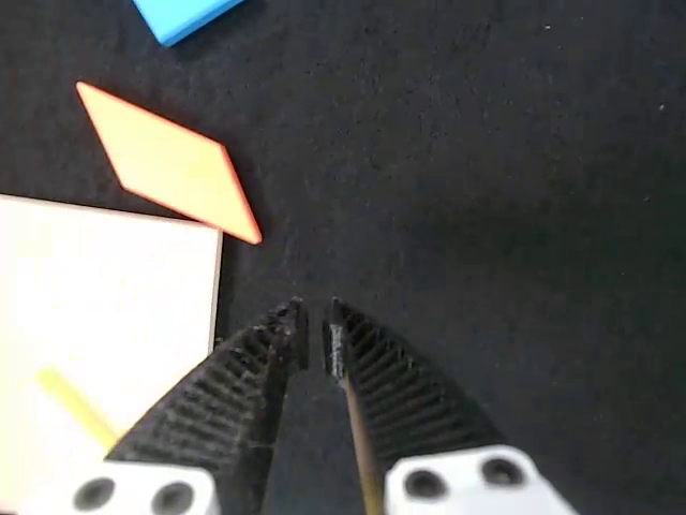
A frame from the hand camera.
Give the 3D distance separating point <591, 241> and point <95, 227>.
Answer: 7.0in
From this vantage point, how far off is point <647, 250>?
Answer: 7.0in
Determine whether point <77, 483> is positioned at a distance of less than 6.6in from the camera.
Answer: yes
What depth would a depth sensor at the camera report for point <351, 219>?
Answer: 6.9in
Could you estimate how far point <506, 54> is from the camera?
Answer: 6.5in
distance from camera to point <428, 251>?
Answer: 7.0in
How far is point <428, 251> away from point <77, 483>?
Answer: 5.1in
